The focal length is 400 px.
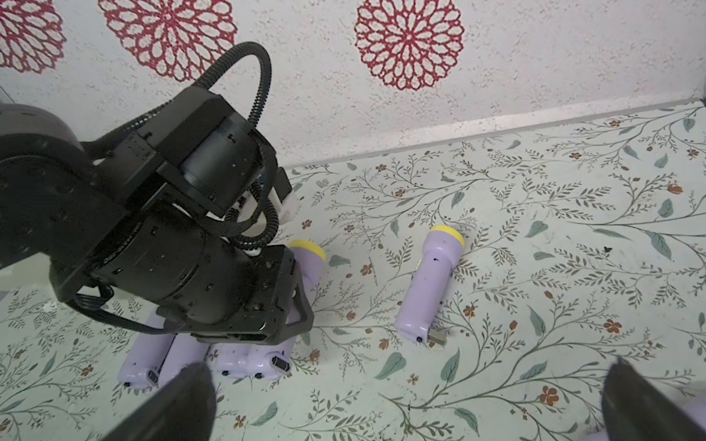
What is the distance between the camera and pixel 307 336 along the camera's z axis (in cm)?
48.7

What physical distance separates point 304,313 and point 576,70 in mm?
532

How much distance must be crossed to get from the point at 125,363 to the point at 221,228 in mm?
295

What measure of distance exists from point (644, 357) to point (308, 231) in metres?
0.43

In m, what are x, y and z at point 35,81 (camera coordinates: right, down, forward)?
(-0.547, -0.232, 0.755)

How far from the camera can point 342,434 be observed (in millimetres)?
401

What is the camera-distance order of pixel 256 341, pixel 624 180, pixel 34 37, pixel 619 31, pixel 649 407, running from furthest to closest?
pixel 34 37
pixel 619 31
pixel 624 180
pixel 256 341
pixel 649 407

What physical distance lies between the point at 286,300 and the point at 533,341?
23.9 centimetres

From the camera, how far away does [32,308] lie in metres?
0.70

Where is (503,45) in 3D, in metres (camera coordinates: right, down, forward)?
(0.236, -0.255, 0.568)

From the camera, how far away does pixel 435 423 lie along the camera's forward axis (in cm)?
37.5

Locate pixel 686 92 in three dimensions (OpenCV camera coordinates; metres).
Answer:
(0.541, -0.191, 0.554)

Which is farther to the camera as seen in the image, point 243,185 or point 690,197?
point 690,197

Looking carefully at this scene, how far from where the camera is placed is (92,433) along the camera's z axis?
0.50 metres

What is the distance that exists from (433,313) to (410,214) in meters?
0.17

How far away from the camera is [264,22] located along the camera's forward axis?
611 mm

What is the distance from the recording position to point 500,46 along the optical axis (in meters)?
0.57

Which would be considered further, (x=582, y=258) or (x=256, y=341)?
(x=582, y=258)

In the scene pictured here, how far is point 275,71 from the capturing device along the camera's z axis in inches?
26.13

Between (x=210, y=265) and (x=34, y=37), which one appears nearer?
(x=210, y=265)

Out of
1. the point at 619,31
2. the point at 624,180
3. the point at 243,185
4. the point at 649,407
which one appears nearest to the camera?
the point at 649,407

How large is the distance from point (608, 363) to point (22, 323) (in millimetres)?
784

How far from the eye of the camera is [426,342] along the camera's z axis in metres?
0.43
